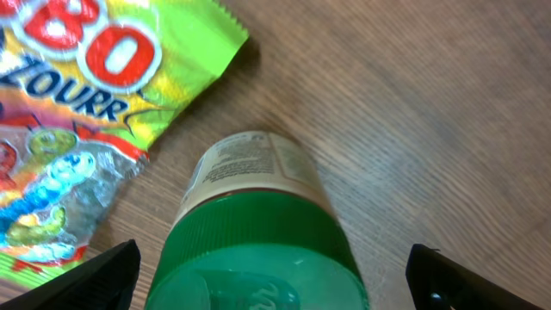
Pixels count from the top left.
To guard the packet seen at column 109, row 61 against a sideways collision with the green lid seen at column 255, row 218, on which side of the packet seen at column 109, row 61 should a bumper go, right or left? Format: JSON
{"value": "right"}
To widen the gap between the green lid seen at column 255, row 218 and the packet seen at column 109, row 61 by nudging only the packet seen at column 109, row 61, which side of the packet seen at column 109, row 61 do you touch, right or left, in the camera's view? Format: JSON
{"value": "right"}
